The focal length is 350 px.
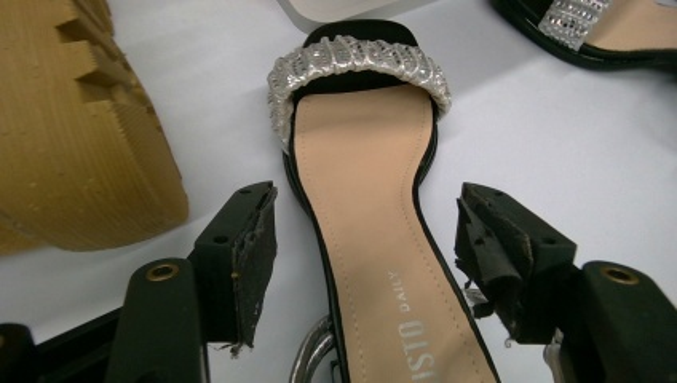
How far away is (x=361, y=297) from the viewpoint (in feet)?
0.412

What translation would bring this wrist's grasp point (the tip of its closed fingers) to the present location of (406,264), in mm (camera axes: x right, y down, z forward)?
(17, 21, 23)

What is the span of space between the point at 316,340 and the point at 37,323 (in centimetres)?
12.3

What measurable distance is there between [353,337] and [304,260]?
6.0cm

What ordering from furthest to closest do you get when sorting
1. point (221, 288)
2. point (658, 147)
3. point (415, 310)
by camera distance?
point (658, 147)
point (415, 310)
point (221, 288)

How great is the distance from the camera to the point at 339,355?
0.377 ft

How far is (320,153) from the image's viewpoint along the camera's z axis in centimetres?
17.5

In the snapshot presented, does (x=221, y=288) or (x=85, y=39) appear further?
(x=85, y=39)

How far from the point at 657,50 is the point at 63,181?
33.5cm

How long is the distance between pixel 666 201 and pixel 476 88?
13.4 centimetres

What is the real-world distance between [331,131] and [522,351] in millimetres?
144

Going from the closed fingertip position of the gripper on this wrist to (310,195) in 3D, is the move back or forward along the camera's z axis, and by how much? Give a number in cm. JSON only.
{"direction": "forward", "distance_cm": 4.5}

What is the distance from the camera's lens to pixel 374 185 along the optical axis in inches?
6.56

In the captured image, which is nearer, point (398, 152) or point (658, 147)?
point (398, 152)

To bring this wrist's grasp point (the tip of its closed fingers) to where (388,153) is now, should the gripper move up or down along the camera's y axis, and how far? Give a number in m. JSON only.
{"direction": "up", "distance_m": 0.027}

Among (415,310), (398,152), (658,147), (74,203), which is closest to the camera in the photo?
(74,203)

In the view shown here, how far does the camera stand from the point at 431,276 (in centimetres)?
13.3

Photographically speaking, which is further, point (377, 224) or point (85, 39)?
point (377, 224)

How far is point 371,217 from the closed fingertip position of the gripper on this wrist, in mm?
39

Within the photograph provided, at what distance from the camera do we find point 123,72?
0.424 feet

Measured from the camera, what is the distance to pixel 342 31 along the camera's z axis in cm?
20.9

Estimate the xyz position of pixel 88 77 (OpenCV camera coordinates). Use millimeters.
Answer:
(-73, -33, 100)

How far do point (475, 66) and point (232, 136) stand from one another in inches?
6.59

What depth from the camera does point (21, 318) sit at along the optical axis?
146 millimetres

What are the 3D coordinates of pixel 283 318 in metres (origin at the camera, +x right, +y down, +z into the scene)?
(-0.025, 0.058, 0.159)

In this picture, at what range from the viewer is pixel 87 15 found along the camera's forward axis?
0.124 meters

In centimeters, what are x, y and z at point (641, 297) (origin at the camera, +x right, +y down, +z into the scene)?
(5.3, 1.9, 6.0)
